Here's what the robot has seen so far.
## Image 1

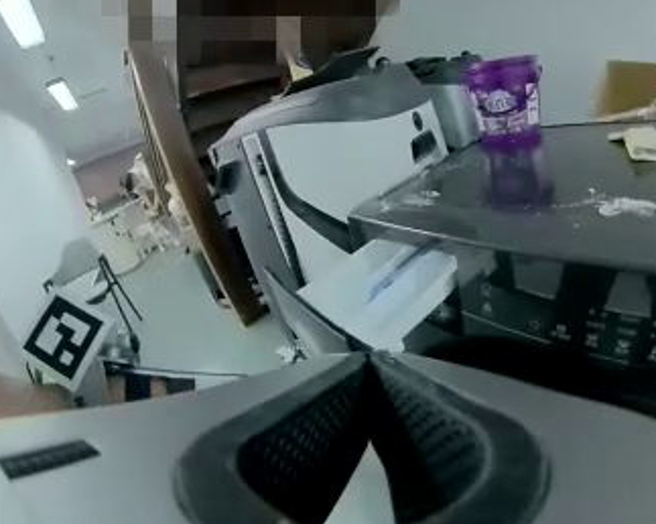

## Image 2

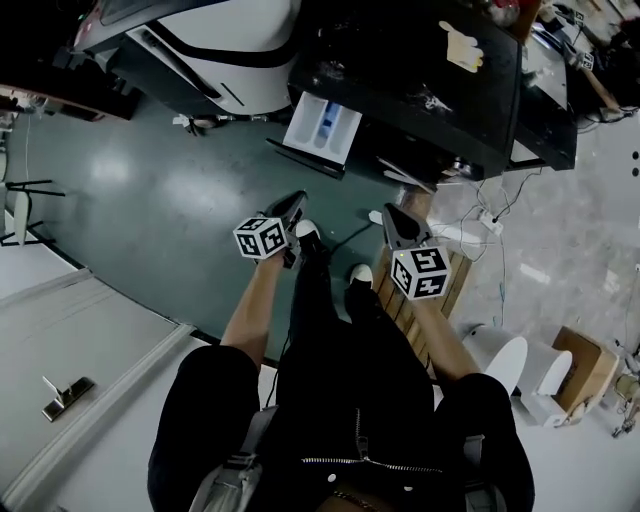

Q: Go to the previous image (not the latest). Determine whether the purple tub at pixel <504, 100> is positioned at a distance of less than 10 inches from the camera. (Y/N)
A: N.
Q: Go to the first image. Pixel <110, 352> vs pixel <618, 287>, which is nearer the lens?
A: Pixel <618, 287>.
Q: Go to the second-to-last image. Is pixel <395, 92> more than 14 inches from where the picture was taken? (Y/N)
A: Y.
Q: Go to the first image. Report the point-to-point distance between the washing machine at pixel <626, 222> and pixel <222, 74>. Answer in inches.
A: It comes to 69.3 inches.
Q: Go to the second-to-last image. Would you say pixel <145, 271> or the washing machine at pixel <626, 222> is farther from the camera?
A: Probably pixel <145, 271>.
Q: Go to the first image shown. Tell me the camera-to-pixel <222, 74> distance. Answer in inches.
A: 55.8 inches or so.
